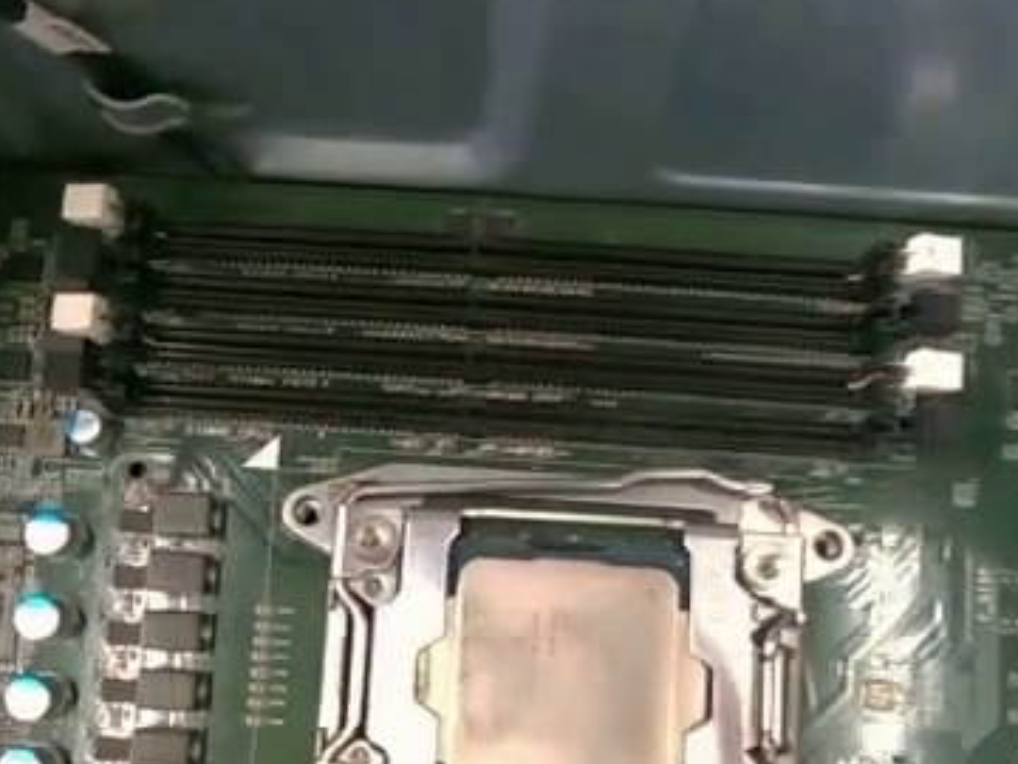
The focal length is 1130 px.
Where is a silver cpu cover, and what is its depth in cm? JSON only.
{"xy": [564, 649], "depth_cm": 19.2}
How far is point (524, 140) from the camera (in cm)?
19.7
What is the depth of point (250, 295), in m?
0.206
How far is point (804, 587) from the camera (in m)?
0.201
